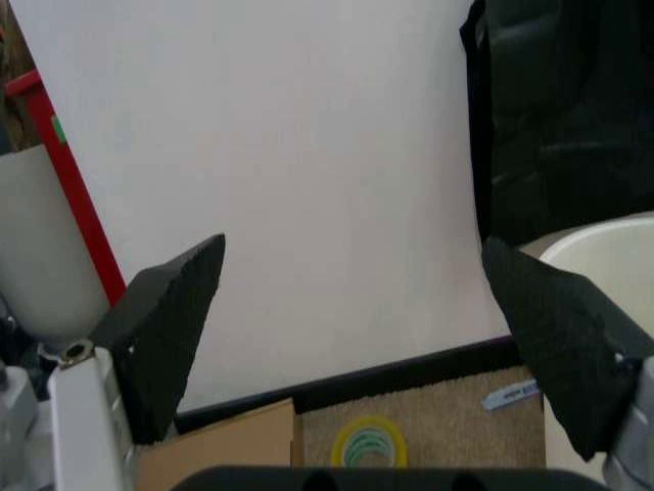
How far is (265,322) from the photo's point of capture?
0.618 m

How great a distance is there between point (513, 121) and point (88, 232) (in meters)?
0.837

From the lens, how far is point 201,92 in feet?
1.585

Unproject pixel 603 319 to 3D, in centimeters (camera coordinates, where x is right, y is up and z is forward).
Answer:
(6.8, -1.3, 8.0)

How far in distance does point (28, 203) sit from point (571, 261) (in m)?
1.046

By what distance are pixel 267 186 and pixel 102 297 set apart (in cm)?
63.7

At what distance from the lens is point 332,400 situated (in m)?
0.662

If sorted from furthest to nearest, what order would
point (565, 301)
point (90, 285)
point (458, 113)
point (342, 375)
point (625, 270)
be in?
1. point (90, 285)
2. point (342, 375)
3. point (458, 113)
4. point (625, 270)
5. point (565, 301)

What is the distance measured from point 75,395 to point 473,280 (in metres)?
0.607

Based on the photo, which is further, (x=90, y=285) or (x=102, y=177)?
(x=90, y=285)

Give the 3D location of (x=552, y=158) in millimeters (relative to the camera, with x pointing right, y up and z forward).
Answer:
(333, 101, 483)

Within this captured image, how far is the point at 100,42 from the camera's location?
46.2 cm

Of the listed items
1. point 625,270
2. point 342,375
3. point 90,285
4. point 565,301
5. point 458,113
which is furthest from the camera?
point 90,285

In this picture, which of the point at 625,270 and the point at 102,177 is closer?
the point at 625,270

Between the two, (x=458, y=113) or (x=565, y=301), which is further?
(x=458, y=113)

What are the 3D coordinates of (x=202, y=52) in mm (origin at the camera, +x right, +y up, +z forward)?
(-176, 210, 465)

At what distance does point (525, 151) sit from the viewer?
473mm

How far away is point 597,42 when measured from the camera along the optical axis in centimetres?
42.8

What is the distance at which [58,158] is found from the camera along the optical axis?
689 mm

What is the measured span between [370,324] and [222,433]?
31.4 centimetres

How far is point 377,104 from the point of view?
48.7 centimetres

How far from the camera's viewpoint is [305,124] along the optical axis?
49.9 cm

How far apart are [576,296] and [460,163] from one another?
1.541 ft
